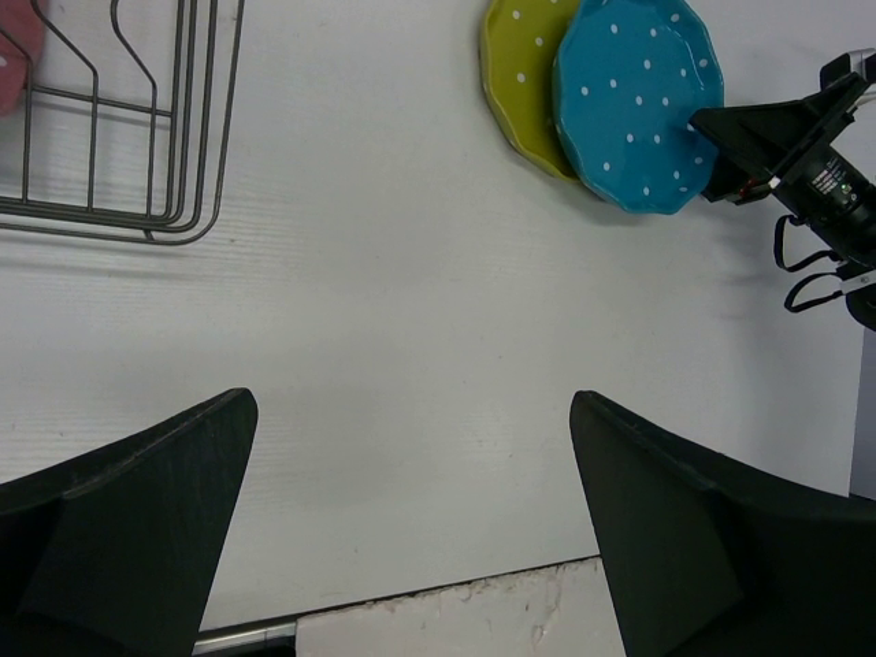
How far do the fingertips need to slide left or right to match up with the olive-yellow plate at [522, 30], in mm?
76 millimeters to the right, roughly.
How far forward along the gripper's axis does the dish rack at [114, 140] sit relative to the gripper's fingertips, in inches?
The dish rack at [114, 140]: 8.4 inches.
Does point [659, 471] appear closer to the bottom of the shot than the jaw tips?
Yes.
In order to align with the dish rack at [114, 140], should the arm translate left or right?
The dish rack at [114, 140]? left.
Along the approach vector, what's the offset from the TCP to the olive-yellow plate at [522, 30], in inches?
Still 15.2 inches.
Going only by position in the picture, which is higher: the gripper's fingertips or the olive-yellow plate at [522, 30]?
In the picture, the olive-yellow plate at [522, 30] appears higher than the gripper's fingertips.
